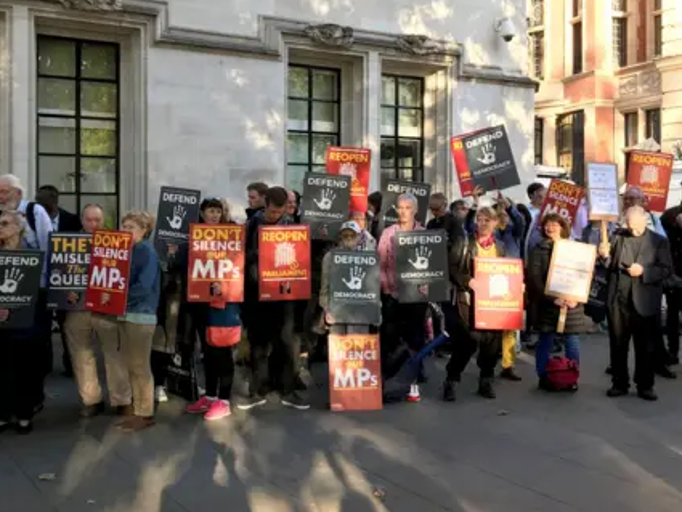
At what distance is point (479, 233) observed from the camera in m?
7.90

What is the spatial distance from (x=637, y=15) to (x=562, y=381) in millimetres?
27771

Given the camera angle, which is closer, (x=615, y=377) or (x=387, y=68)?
(x=615, y=377)

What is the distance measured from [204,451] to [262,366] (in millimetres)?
1660

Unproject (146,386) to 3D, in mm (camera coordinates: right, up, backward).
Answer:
(-1565, -1047, -6371)

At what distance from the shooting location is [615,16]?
3186 centimetres

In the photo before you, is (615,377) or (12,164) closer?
(615,377)

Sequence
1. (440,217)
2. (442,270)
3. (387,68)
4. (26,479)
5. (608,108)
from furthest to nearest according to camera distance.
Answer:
(608,108) > (387,68) > (440,217) > (442,270) > (26,479)

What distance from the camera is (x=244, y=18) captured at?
1131 cm

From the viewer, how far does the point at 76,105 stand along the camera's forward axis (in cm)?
1077

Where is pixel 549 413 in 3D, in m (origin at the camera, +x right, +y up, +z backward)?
(1.82, -1.38, -7.00)

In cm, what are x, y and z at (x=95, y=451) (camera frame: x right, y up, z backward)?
(-177, -141, -568)

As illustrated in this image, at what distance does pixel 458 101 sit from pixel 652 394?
7.19 meters

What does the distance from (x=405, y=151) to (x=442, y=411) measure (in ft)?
24.0

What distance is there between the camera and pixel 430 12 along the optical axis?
13.1 m

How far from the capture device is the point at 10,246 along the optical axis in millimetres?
6187

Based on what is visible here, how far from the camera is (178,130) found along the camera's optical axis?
10.9 m

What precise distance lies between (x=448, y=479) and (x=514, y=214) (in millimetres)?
4831

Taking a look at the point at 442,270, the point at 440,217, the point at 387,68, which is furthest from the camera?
the point at 387,68

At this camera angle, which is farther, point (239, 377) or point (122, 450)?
point (239, 377)

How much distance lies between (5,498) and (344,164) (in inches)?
203

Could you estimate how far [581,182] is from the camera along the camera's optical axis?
3051 cm

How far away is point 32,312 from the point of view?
6.05 m
